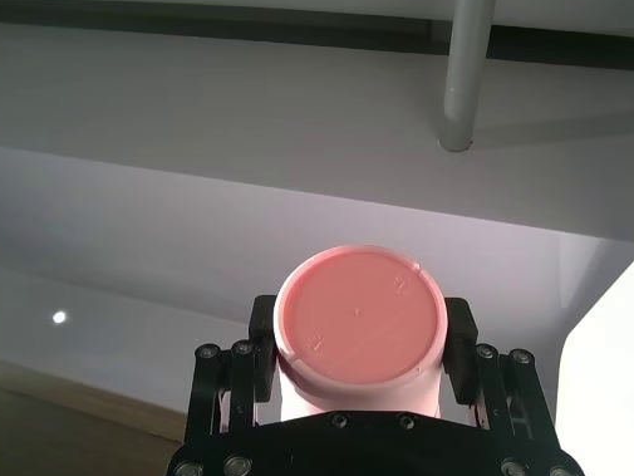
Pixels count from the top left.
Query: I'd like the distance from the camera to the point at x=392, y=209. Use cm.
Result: Approximately 70.3 centimeters.
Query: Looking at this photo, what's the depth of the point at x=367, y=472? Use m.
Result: Approximately 0.100 meters.
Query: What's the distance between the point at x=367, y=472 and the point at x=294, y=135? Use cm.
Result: Approximately 74.9 centimeters.
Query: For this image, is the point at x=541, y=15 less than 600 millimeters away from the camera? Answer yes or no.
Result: No.
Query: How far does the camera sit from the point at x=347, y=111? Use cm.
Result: Approximately 83.9 centimeters.
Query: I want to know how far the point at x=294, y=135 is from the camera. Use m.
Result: Approximately 0.816 meters.
